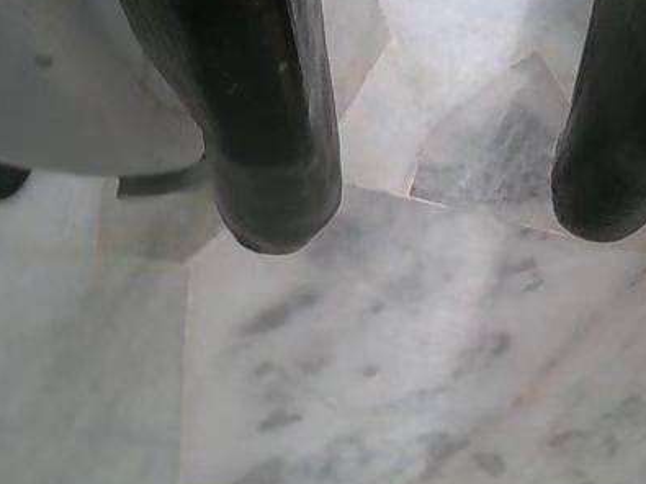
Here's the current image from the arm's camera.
In this image, the depth of the point at (x=326, y=218) is roughly 9.5 cm.
From the viewpoint of this photo, the point at (x=13, y=175) is 61.4 cm away.
From the lens, the point at (x=49, y=313) is about 62.5 cm away.
From the lens, the point at (x=427, y=69) is about 60.8 cm away.
The point at (x=249, y=304) is at a depth of 61.9 cm.
A straight line from the point at (x=13, y=175) to the point at (x=427, y=69) would be 39.4 cm long.
The camera's distance to the point at (x=48, y=286) comes out to 62.4 cm.
